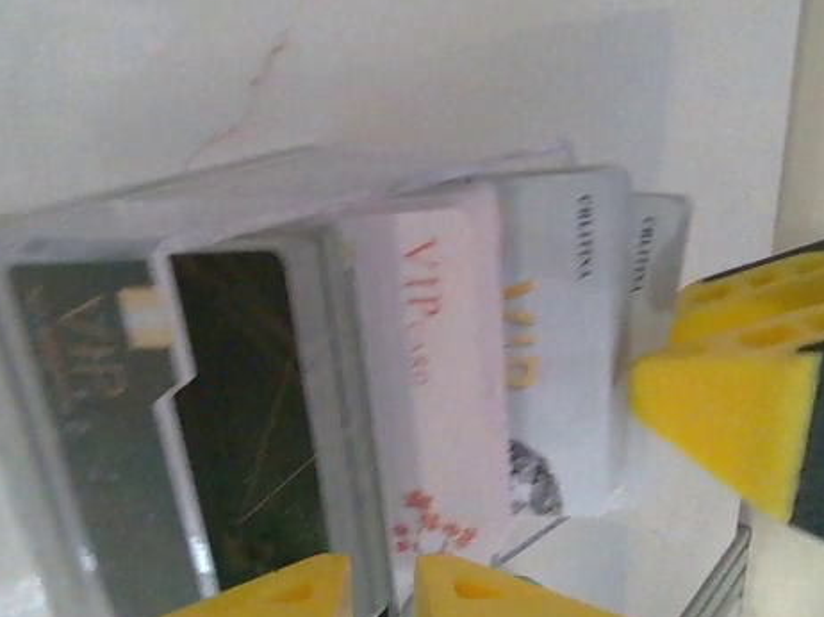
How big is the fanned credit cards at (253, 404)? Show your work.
Actual size ≈ 14.7 cm
Endpoints: (4, 463), (669, 307)
Size in the image = √((669 − 4)² + (463 − 307)²) = 683 px
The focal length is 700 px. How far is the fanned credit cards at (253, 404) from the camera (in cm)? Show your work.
Depth = focal length × actual size ÷ size in the image = 700 × 14.7 ÷ 683 = 15.1 cm
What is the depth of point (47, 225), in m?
0.129
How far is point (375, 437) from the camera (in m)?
0.140
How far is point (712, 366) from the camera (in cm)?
14.3
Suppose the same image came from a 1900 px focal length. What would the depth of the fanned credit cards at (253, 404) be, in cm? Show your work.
Depth = focal length × actual size ÷ size in the image = 1900 × 14.7 ÷ 683 = 40.9 cm
